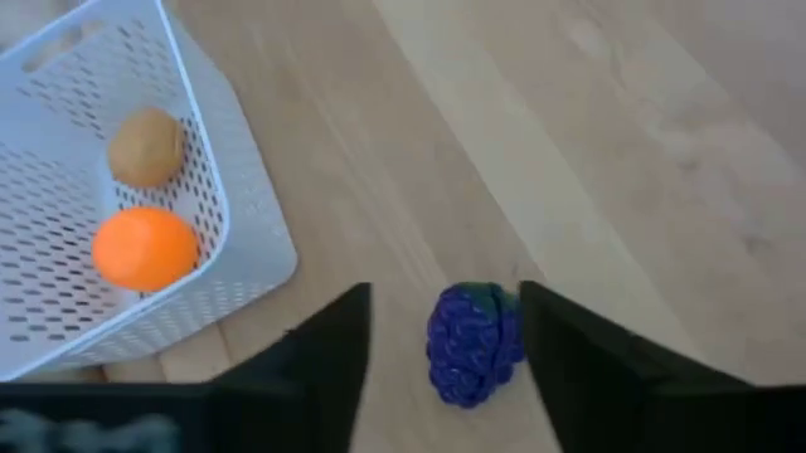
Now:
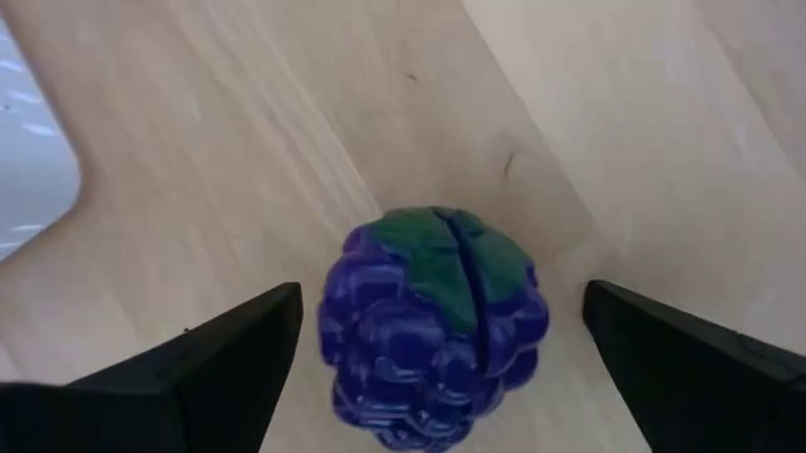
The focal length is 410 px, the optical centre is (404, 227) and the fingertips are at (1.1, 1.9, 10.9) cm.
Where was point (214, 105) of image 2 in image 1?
[369, 231]
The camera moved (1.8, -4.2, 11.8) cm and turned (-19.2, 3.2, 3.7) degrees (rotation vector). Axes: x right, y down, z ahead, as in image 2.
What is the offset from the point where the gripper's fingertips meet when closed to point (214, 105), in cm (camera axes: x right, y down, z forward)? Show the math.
Same point in image 1: (369, 231)
Lens distortion: small
Without the rotation = (369, 231) rotated by (19.2, -3.2, -3.7) degrees = (339, 92)
Shift in x = 339 - 214 = 125 px
Pixels from centre = 339 - 404 = -65 px
Depth = (focal length * move right - pixels from centre * move ahead) / shift = (410 * 1.8 - (-65) * 11.8) / 125 = (738 - (-767)) / 125 = 1505 / 125 = 12.0 cm
Right of the camera = (x - centre x) * depth / focal length = (214 - 404) * 12.0 / 410 = -5.6 cm
Down from the camera = (y - centre y) * depth / focal length = (105 - 227) * 12.0 / 410 = -3.6 cm
From the fingertips = (right, down, depth) - fingertips = (-5.6, -3.6, 12.0) - (1.1, 1.9, 10.9) = (-6.7, -5.5, 1.1) cm
Is that point where the fingertips would close? no
